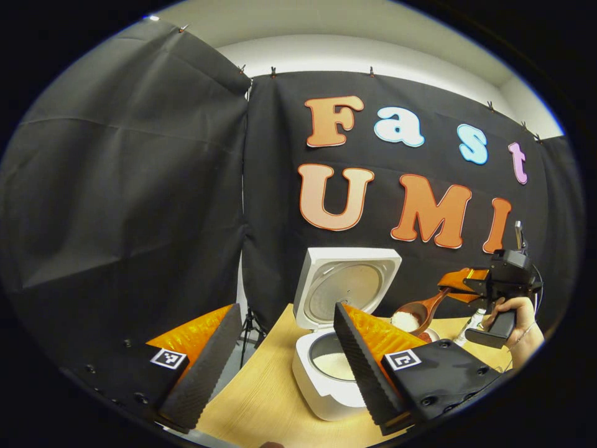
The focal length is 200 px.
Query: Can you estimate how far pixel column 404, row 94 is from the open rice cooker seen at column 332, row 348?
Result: 1173 millimeters.
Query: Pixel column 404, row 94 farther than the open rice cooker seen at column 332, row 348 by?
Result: 190 millimeters.
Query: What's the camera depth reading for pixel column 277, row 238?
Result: 988 millimeters.
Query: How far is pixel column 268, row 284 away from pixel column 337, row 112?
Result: 1049 millimeters.
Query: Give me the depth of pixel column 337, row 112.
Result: 773 millimeters.
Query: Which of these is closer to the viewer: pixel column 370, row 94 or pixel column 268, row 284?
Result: Pixel column 370, row 94.
